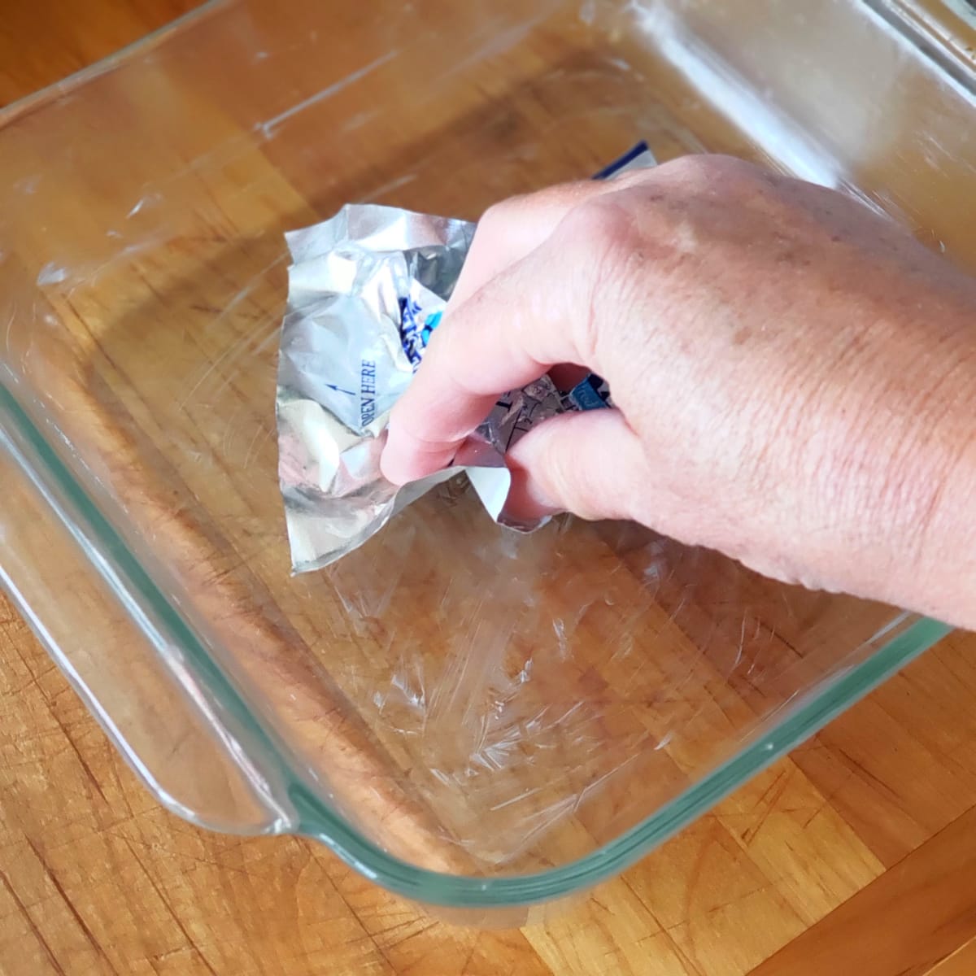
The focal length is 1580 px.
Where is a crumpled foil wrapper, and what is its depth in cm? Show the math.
Position in the image: (370, 369)
Endpoints: (326, 565), (420, 214)
Size in pixels = sqrt((420 - 326)**2 + (565 - 214)**2) = 363 px
Real size ~ 9.5 cm
Distance from the camera = focal length * real size / size in pixels = 1580 * 9.5 / 363 = 41.3 cm
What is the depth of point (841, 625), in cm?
40.6
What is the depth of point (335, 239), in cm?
42.5
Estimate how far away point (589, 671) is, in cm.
40.5
